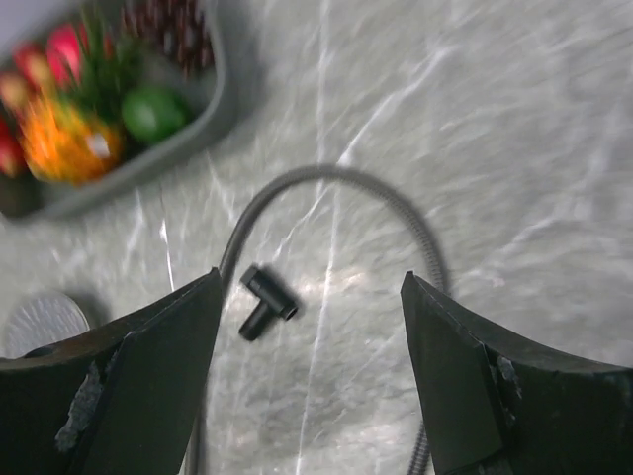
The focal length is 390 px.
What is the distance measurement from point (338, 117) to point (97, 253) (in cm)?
34.8

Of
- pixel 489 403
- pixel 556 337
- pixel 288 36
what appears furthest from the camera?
pixel 288 36

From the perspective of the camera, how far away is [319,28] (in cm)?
43.3

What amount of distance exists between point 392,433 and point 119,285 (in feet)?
1.17

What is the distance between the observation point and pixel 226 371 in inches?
16.20

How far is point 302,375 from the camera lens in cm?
38.4

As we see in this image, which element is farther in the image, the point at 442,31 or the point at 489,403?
the point at 442,31

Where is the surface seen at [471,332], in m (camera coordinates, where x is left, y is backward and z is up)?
(-0.034, -0.089, -0.022)

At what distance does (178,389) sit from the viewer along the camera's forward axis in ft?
0.35

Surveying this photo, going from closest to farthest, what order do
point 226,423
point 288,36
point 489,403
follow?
1. point 489,403
2. point 226,423
3. point 288,36

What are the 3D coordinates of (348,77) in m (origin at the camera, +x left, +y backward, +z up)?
(-0.026, -0.413, 0.168)

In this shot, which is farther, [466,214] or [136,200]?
[136,200]

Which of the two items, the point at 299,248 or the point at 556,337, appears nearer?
the point at 556,337

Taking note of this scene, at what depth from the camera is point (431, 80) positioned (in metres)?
0.38

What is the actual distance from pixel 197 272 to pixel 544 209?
35.7cm

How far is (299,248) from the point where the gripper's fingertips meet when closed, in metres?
0.26

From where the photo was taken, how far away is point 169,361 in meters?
0.10

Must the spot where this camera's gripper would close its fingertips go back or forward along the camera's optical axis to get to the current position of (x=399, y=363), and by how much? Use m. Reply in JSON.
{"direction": "forward", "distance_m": 0.207}

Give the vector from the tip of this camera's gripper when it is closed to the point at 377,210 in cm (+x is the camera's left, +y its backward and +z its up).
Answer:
(-5.8, -23.3, 4.3)

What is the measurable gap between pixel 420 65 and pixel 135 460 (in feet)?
1.31

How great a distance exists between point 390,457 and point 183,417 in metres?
0.29

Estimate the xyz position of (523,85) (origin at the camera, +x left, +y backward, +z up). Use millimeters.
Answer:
(-184, -355, 138)

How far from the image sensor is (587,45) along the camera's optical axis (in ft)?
1.12

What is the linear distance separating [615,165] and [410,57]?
211mm

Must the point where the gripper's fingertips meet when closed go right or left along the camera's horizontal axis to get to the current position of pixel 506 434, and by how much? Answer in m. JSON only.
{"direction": "right", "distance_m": 0.036}

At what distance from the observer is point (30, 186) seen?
1.691 ft

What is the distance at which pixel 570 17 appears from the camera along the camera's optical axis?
35.0 cm
